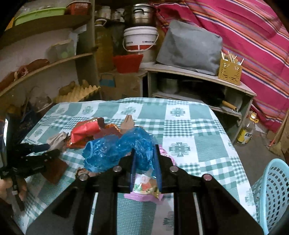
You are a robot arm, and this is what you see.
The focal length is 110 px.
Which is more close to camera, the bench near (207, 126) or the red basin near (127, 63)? The bench
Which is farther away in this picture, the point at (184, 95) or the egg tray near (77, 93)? The point at (184, 95)
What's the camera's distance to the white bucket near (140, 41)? Approx. 72.9 cm
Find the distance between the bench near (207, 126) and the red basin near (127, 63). Approx. 63.1 cm
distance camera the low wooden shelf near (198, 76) Approx. 56.8 cm
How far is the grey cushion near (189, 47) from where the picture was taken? Approx. 57.6 cm
